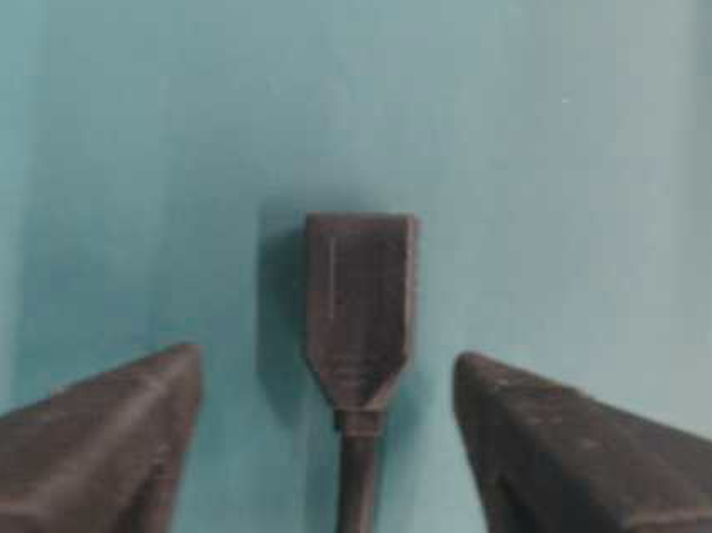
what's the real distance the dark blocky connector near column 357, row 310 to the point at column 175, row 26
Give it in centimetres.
About 5.7cm, straight-line.
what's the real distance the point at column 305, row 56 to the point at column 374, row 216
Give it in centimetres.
About 3.1cm, straight-line.
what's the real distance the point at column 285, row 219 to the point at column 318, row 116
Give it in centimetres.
About 1.8cm, straight-line.
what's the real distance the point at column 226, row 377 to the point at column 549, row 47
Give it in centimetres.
About 7.9cm, straight-line.
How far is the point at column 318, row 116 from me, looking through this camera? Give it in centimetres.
The point at column 318, row 116 sits about 18.3cm away.
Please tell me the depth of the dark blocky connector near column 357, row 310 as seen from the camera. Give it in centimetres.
Maybe 17.2cm.
